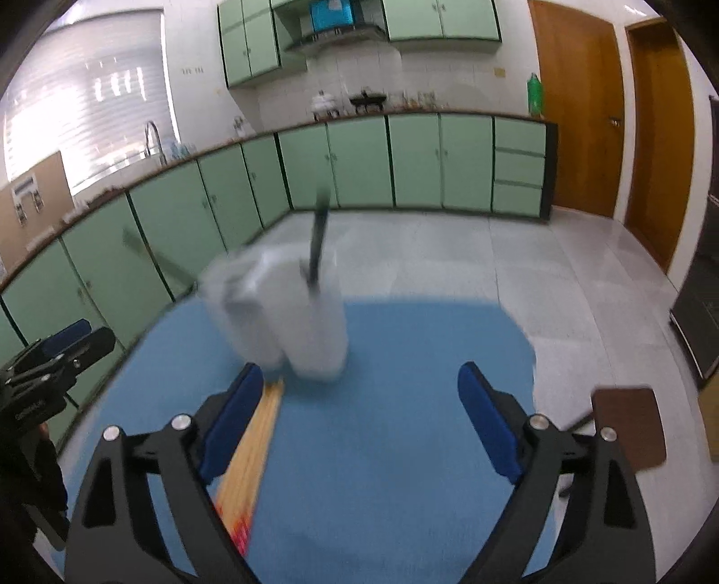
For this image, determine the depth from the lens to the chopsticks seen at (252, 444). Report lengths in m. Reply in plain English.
The image puts the chopsticks seen at (252, 444) at a depth of 0.229 m.
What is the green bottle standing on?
The green bottle is on the kitchen counter.
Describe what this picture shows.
A gripper's view of a blue tabletop with a blurry white holder and wooden sticks on it, in a kitchen with pale green cabinets.
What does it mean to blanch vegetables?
Boil briefly, then cool quickly
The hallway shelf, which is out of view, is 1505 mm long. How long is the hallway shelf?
1505 mm
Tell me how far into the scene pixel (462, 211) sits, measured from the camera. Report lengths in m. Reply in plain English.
The camera's distance to pixel (462, 211) comes out to 1.866 m.
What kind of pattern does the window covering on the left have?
Horizontal slats
